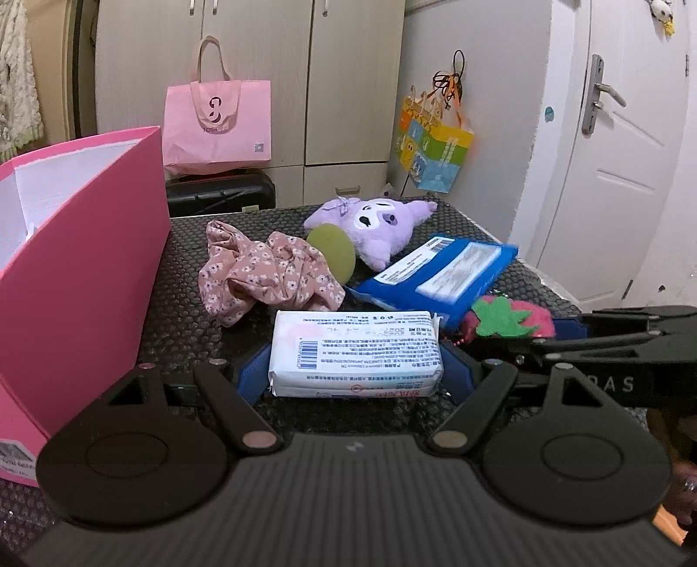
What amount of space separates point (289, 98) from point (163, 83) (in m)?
0.412

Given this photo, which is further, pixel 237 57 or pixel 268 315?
pixel 237 57

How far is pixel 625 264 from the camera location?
0.977 metres

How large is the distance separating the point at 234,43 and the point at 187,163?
40.2 centimetres

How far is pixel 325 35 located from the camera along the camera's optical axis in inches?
33.68

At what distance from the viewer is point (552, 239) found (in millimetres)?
766

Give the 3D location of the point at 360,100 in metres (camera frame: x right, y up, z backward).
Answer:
(0.030, 0.593, -1.036)

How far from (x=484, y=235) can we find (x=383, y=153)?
0.934 metres

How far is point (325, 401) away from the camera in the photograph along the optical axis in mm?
162

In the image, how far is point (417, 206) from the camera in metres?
0.302

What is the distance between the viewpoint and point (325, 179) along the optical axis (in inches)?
45.29

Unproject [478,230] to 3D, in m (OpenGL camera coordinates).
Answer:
(0.147, 0.045, -0.357)

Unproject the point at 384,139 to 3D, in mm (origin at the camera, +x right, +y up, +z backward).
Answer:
(121, 490, -1161)

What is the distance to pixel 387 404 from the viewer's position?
0.537 feet

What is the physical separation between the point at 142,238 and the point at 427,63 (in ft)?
3.451

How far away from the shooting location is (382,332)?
5.84 inches

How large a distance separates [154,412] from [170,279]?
0.670 feet

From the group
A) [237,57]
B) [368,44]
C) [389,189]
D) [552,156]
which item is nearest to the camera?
[552,156]

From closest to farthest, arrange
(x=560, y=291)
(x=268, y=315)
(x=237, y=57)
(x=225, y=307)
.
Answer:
(x=225, y=307)
(x=268, y=315)
(x=560, y=291)
(x=237, y=57)

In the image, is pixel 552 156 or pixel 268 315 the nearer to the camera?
pixel 268 315

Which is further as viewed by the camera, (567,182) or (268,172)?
(268,172)

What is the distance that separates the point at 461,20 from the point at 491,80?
0.256 metres

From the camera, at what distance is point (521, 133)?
62.6 centimetres
